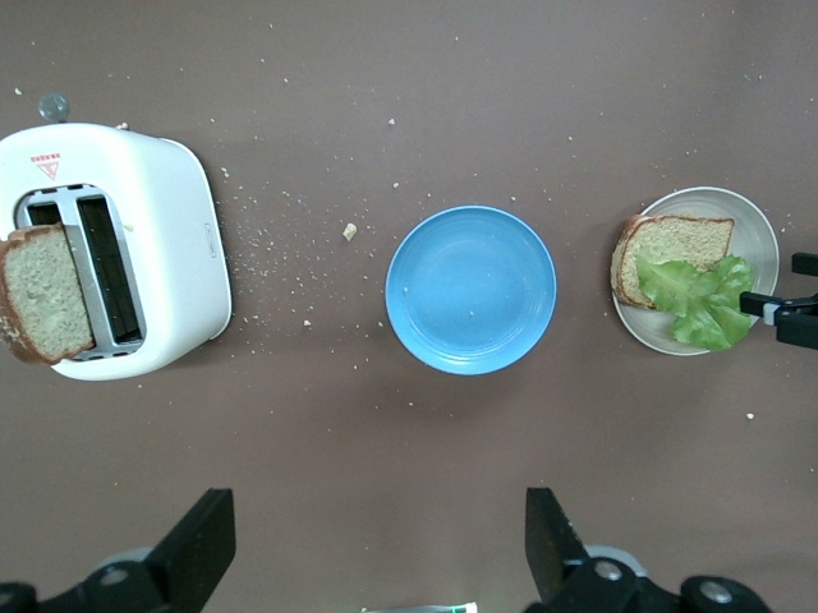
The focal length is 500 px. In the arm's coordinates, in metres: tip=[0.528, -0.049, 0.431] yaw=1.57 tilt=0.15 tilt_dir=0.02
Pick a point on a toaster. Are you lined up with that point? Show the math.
Toaster: pixel (129, 192)
Spot straight below the gripper: (402, 281)
Error right in the image ≈ -0.222 m
Error up in the image ≈ 0.106 m
Image right, in the arm's axes = (cos(yaw), sin(yaw)) = (cos(1.57), sin(1.57)) = (0.001, 1.000)
Image up, in the arm's axes = (-sin(yaw), cos(yaw)) = (-1.000, 0.001)
Move = error right × image right + error up × image up = -0.222 × (0.001, 1.000) + 0.106 × (-1.000, 0.001) = (-0.106, -0.222) m
Goal = tip + move = (0.528, -0.049) + (-0.106, -0.222) = (0.422, -0.271) m
Length of the move = √((-0.106)² + (-0.222)²) = 0.246 m
Lined up (within 0.02 m)? 0.246 ≥ 0.02, so no
